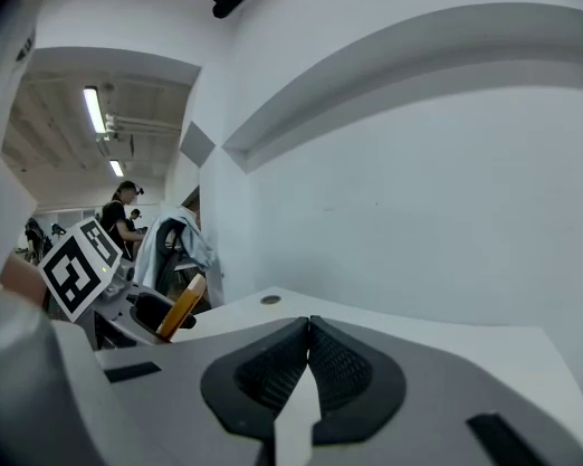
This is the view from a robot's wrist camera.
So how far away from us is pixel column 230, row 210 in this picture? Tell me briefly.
Somewhere near 95.5 centimeters.
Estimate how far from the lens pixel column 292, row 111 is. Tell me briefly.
Somewhere near 64.9 centimeters.
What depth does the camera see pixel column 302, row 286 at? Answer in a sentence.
It's roughly 73.1 centimeters from the lens.
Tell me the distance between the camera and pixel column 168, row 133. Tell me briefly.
258.1 centimeters or so.
